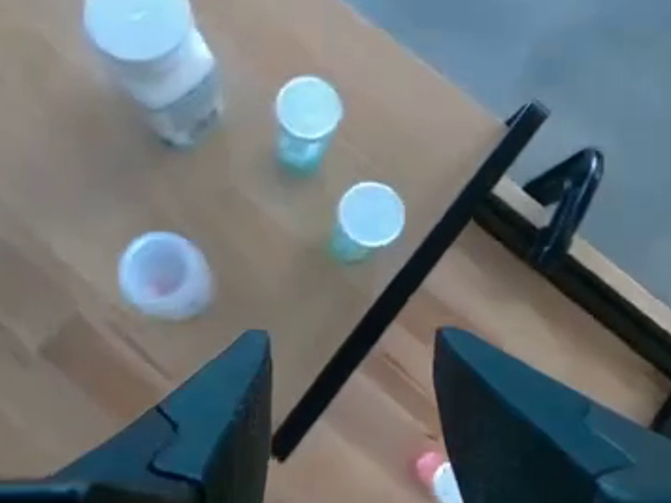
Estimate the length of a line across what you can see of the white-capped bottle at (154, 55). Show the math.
Real size ~ 3.7 cm
Opposite edges: (115, 80), (196, 29)
Apparent size = sqrt((196 - 115)**2 + (80 - 29)**2) = 96 px
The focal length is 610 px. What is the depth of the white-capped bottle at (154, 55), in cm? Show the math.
Distance = focal length * real size / apparent size = 610 * 3.7 / 96 = 23.5 cm
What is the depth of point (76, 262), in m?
0.291
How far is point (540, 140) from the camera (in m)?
1.381
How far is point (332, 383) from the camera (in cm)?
26.6
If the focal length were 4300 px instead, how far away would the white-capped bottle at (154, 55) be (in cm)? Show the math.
Distance = focal length * real size / apparent size = 4300 * 3.7 / 96 = 165.7 cm
